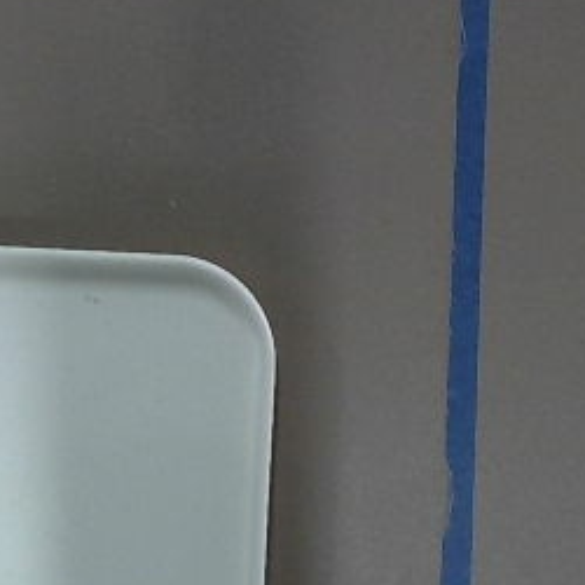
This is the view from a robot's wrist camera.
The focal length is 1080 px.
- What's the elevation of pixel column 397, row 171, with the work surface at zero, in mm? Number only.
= 0
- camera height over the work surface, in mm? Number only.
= 370
